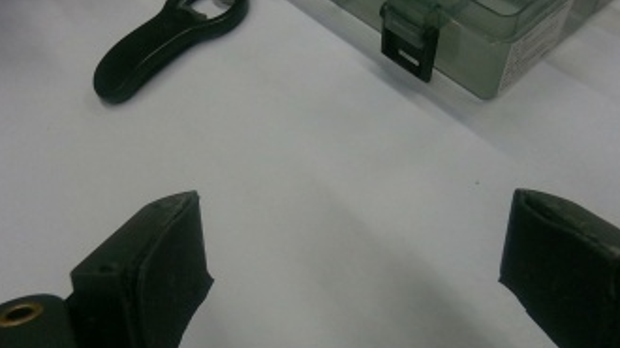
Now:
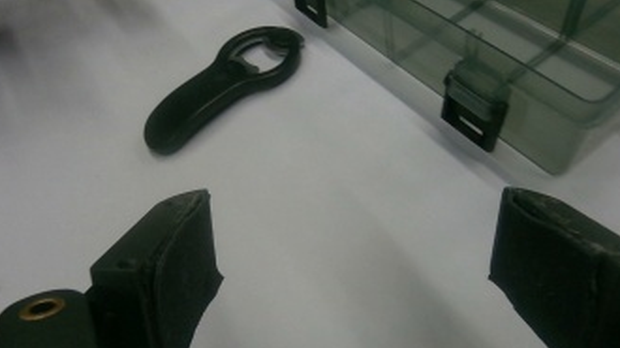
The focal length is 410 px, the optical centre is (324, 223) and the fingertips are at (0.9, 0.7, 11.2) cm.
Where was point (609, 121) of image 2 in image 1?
[529, 36]
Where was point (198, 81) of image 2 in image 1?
[145, 30]
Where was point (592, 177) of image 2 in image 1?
[522, 101]
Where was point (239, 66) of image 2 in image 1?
[187, 14]
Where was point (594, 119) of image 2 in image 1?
[514, 34]
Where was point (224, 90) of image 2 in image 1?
[171, 37]
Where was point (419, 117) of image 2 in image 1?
[361, 54]
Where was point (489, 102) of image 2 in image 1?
[420, 28]
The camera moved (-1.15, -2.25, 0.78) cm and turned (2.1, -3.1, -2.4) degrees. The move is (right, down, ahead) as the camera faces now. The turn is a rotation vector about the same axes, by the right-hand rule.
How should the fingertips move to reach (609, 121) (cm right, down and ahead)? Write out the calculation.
Match in image 1: (529, 36)
Lens distortion: small
Corrected for the turn = (529, 36) rotated by (-2.1, 3.1, 2.4) degrees = (562, 58)
Shift in y = 58 − 121 = -63 px
Pixels from centre = 58 − 223 = -165 px
Depth = (focal length × move down − pixels from centre × move ahead) / shift = (410 × (-2.25) − (-165) × 0.78) / (-63) = (-922.5 − (-128.7)) / (-63) = -793.8 / (-63) = 12.6 cm
Right of the camera ≈ 8.9 cm
Down from the camera ≈ -3.2 cm
From the fingertips = (right, down, depth) − fingertips = (8.9, -3.2, 12.6) − (0.9, 0.7, 11.2) = (8.0, -3.9, 1.4) cm
Is that point where the fingertips would close? no
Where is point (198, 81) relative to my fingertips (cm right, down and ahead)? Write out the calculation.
Match in image 1: (145, 30)
Lens distortion: small
Corrected for the turn = (145, 30) rotated by (-2.1, 3.1, 2.4) degrees = (181, 45)
Shift in y = 45 − 81 = -36 px
Pixels from centre = 45 − 223 = -178 px
Depth = (focal length × move down − pixels from centre × move ahead) / shift = (410 × (-2.25) − (-178) × 0.78) / (-36) = (-922.5 − (-138.84)) / (-36) = -783.66 / (-36) = 21.8 cm
Right of the camera = (x − centre x) × depth / focal length = (198 − 324) × 21.8 / 410 = -6.7 cm
Down from the camera = (y − centre y) × depth / focal length = (81 − 223) × 21.8 / 410 = -7.6 cm
From the fingertips = (right, down, depth) − fingertips = (-6.7, -7.6, 21.8) − (0.9, 0.7, 11.2) = (-7.6, -8.3, 10.6) cm
Is that point where the fingertips would close? no
